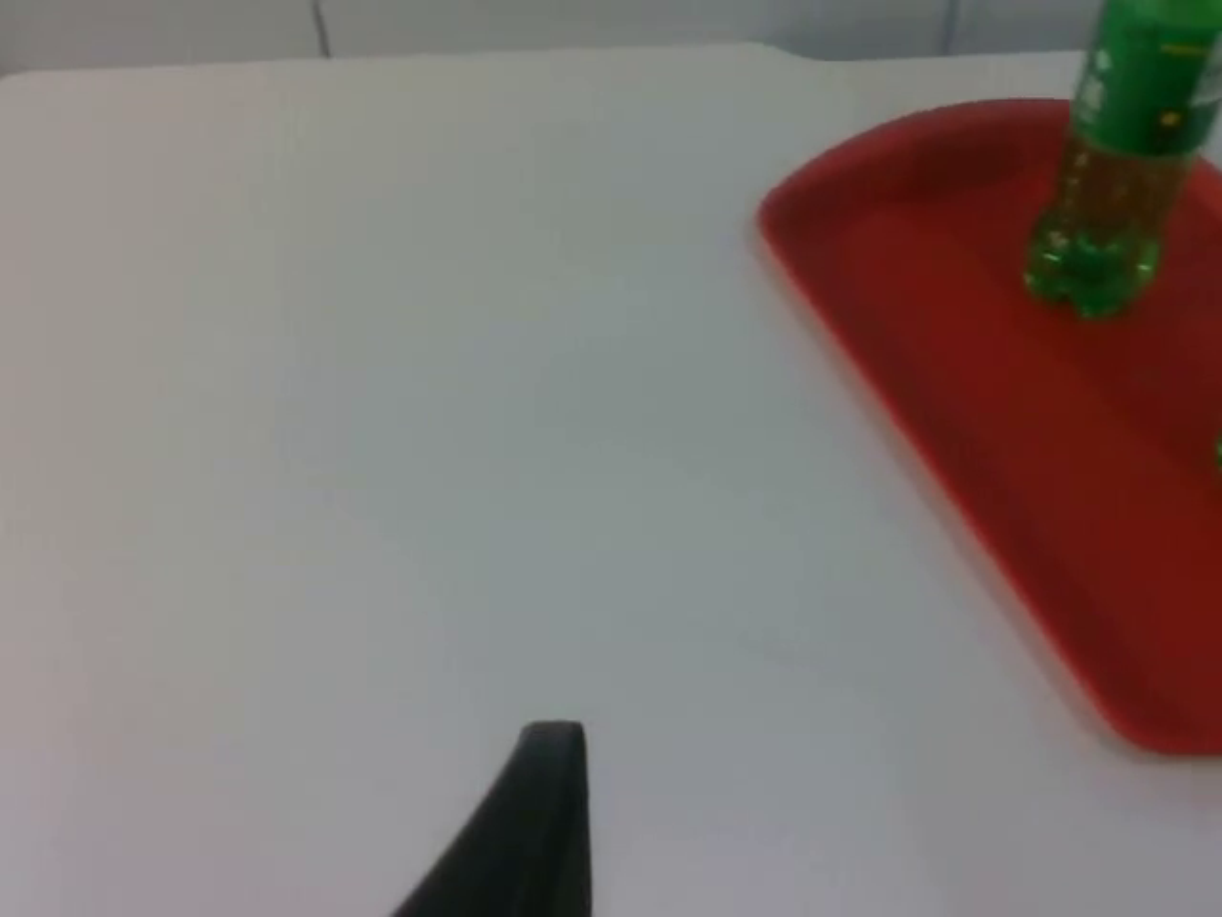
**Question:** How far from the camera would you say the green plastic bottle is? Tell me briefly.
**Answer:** The green plastic bottle appears at a camera distance of 48.8 cm.

